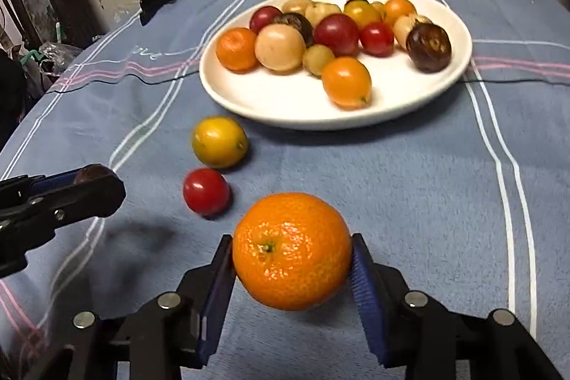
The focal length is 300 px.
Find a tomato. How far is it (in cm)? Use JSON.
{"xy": [206, 191], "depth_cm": 18.4}
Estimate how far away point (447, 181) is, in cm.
17.0
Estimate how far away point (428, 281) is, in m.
0.140
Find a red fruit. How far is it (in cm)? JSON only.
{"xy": [337, 31], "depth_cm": 24.7}
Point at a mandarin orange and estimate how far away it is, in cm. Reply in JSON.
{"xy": [291, 243], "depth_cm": 9.6}
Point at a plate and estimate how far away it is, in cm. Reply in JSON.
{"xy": [293, 100], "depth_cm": 24.9}
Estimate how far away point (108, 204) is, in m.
0.134
